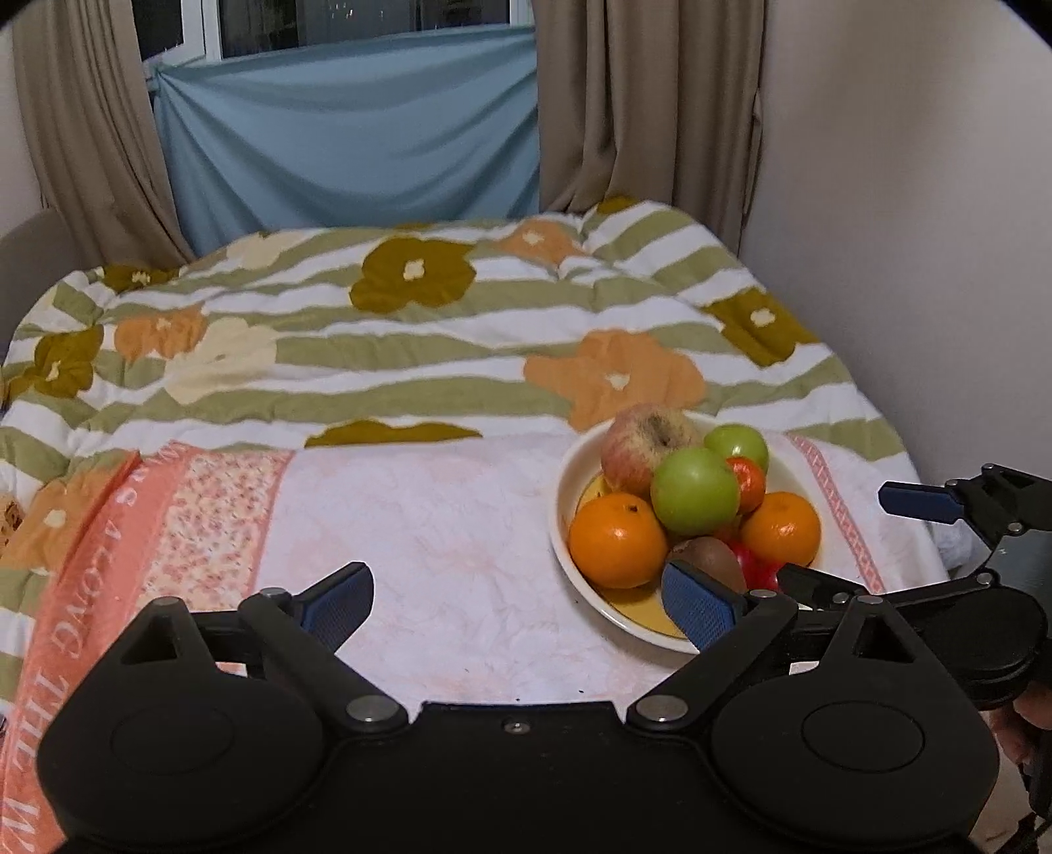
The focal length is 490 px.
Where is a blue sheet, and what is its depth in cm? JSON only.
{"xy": [418, 125], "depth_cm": 115.6}
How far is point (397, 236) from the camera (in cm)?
98.3
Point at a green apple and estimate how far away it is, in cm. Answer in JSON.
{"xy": [695, 493], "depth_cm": 25.9}
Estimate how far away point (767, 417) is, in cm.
67.0
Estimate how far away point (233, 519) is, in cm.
34.0
